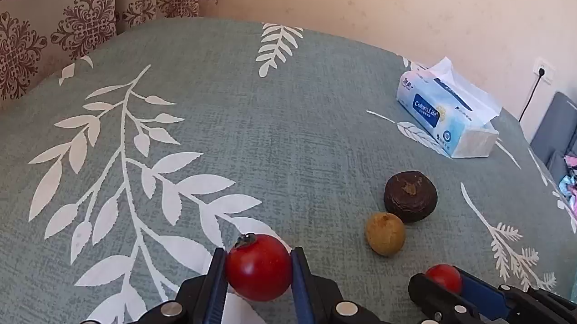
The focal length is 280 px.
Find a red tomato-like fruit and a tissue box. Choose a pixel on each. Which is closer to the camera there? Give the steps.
Red tomato-like fruit: at (257, 262), depth ≈ 10.8 cm
Tissue box: at (457, 121), depth ≈ 23.8 cm
Depths: 10.8 < 23.8
Closer: red tomato-like fruit
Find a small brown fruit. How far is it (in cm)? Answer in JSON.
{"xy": [384, 228], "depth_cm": 15.8}
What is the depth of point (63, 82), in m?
0.254
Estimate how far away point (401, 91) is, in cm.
32.1
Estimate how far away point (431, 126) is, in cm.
27.9
